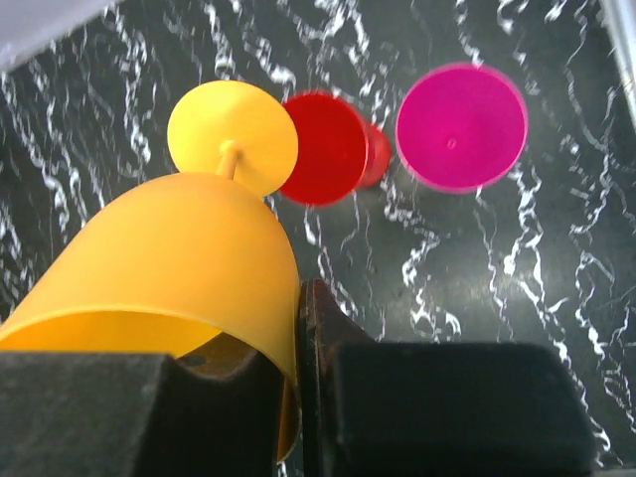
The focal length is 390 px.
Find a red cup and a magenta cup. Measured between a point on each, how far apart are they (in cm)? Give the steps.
Red cup: at (343, 149), depth ~ 30.7 cm
Magenta cup: at (462, 116), depth ~ 29.1 cm
Offset across the image ~ 9.1 cm
Depth offset = 30.7 - 29.1 = 1.6 cm
Total distance = sqrt(offset across the image**2 + depth offset**2) = sqrt(9.1**2 + 1.6**2) = 9.2 cm
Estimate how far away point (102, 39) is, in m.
0.515
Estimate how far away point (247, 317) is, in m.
0.091
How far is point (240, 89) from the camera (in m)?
0.206
